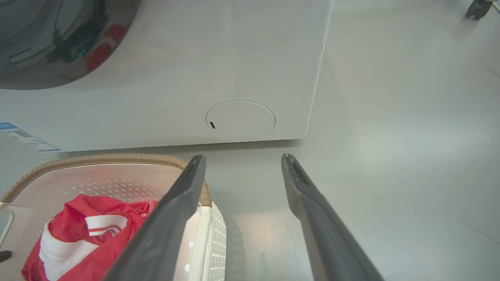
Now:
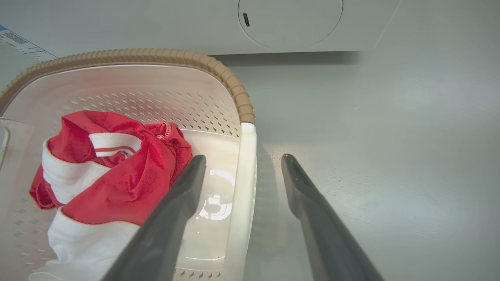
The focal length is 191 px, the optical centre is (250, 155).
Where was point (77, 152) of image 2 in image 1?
[72, 232]
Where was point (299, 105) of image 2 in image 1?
[258, 179]
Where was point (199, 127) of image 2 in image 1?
hidden
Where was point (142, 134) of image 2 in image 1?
[129, 213]
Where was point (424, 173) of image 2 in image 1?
[359, 229]
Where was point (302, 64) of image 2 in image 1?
[259, 148]
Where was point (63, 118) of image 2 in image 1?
[66, 204]
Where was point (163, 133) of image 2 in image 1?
[146, 211]
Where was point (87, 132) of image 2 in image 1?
[84, 215]
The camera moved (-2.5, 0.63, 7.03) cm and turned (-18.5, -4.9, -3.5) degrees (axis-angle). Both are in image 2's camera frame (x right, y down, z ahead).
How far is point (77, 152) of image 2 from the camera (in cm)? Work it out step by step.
Same point in image 1: (72, 232)
Lens distortion: too large to triangulate
Estimated depth ≈ 18.0 cm
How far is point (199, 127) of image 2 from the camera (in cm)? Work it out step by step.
Same point in image 1: hidden, so can't triangulate
Estimated depth ≈ 25.7 cm
